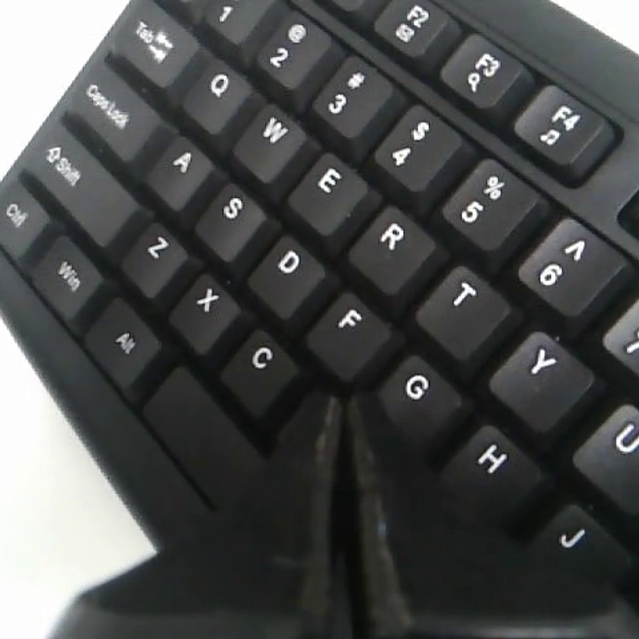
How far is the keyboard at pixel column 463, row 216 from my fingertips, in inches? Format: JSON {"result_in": 2.2}
